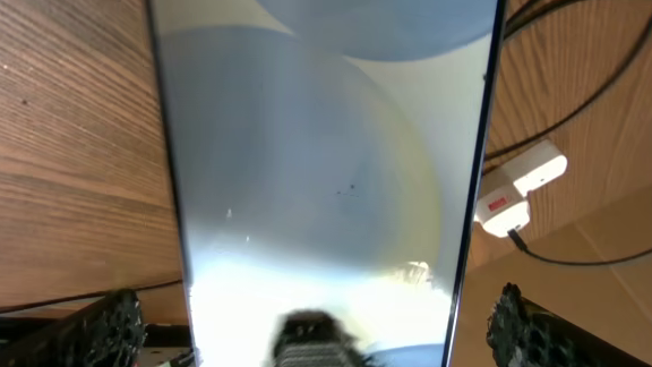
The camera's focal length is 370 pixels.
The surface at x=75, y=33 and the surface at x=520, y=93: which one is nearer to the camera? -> The surface at x=75, y=33 is the nearer one.
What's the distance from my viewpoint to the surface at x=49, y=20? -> Depth: 15.0 cm.
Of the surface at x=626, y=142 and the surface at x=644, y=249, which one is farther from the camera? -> I think the surface at x=644, y=249.
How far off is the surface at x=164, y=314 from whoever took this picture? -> Roughly 42.4 cm from the viewpoint.
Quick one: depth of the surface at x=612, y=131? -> Looks like 42.7 cm.
